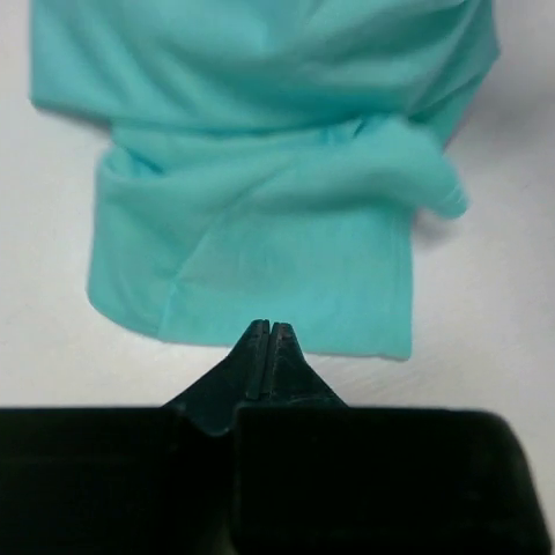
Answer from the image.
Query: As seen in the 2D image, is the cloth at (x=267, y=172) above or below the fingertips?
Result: The cloth at (x=267, y=172) appears above the fingertips in the 2D image.
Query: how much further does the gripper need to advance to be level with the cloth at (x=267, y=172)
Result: 11.8 cm or so.
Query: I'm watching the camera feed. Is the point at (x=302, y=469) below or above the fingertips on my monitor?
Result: In the camera image, the point at (x=302, y=469) is below the fingertips.
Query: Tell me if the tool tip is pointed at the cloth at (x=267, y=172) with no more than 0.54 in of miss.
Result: No.
